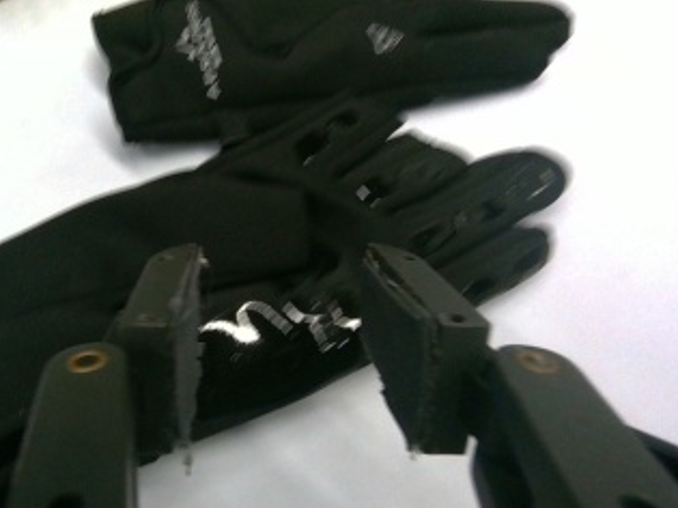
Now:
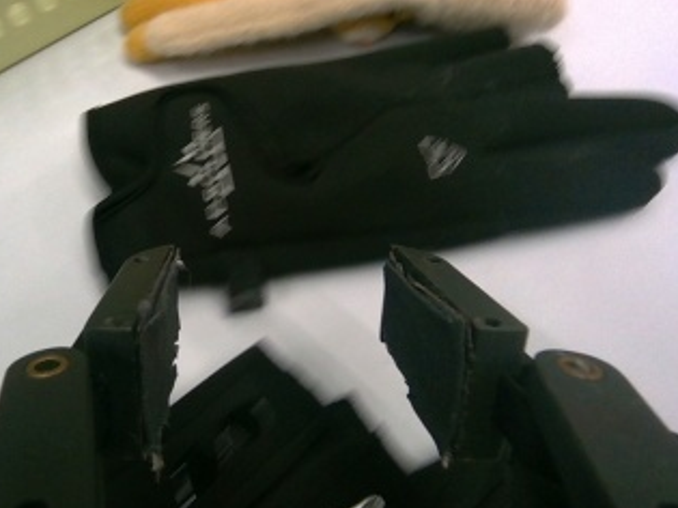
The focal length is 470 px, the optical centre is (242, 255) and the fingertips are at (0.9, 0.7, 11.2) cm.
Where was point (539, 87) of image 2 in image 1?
out of view
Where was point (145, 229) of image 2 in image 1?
[153, 92]
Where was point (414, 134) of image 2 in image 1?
[363, 22]
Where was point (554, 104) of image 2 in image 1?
[471, 2]
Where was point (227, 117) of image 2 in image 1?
[212, 9]
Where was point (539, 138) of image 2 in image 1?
[459, 26]
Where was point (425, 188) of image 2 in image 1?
[372, 61]
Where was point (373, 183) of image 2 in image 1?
[332, 56]
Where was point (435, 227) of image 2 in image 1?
[381, 90]
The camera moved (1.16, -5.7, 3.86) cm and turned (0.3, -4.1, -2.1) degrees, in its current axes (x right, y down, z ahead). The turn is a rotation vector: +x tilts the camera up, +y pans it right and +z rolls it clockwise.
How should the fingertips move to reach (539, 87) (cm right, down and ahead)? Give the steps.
Same point in image 1: out of view, so can't triangulate
Depth by eye ≈ 17.2 cm
Right of the camera = (x - centre x) · depth / focal length = (539 - 242) · 17.2 / 470 = 10.9 cm
Down from the camera = (y - centre y) · depth / focal length = (87 - 255) · 17.2 / 470 = -6.1 cm
From the fingertips = (right, down, depth) - fingertips = (10.9, -6.1, 17.2) - (0.9, 0.7, 11.2) = (10.0, -6.8, 6.0) cm
Between the fingers? no
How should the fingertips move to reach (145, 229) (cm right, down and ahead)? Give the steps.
Same point in image 1: (153, 92)
Lens distortion: small
Corrected for the turn = (153, 92) rotated by (-0.3, 4.1, 2.1) degrees = (193, 94)
Parallax in y = 94 - 229 = -135 px
Pixels from centre = 94 - 255 = -161 px
Depth = (focal length · move down - pixels from centre · move ahead) / parallax = (470 · (-5.7) - (-161) · 3.86) / (-135) = (-2679 - (-621.46)) / (-135) = -2057.54 / (-135) = 15.2 cm
Right of the camera = (x - centre x) · depth / focal length = (145 - 242) · 15.2 / 470 = -3.1 cm
Down from the camera = (y - centre y) · depth / focal length = (229 - 255) · 15.2 / 470 = -0.8 cm
From the fingertips = (right, down, depth) - fingertips = (-3.1, -0.8, 15.2) - (0.9, 0.7, 11.2) = (-4.0, -1.5, 4.0) cm
Between the fingers? no
